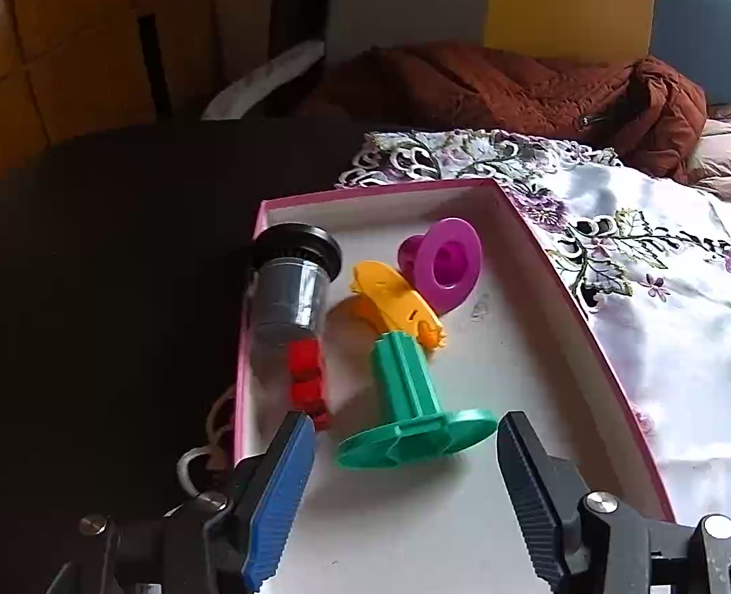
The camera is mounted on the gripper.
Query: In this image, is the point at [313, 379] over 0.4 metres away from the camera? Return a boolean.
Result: false
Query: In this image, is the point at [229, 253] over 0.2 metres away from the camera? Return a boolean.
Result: true
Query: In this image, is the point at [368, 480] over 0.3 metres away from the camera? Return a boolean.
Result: false
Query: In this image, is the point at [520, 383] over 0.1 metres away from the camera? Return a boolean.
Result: true
